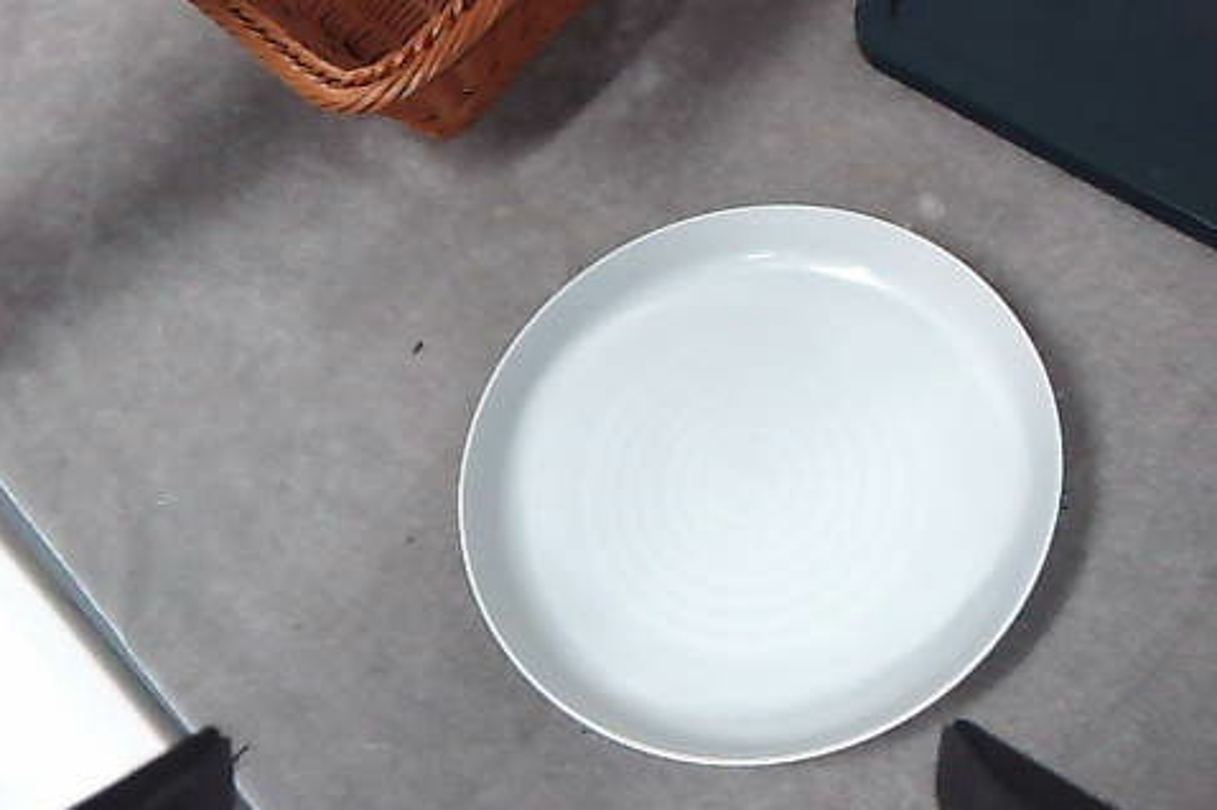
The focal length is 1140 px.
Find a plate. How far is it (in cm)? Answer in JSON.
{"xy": [762, 477], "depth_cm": 36.6}
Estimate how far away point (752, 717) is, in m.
0.337
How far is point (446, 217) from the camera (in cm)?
45.2
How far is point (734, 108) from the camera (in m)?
0.429
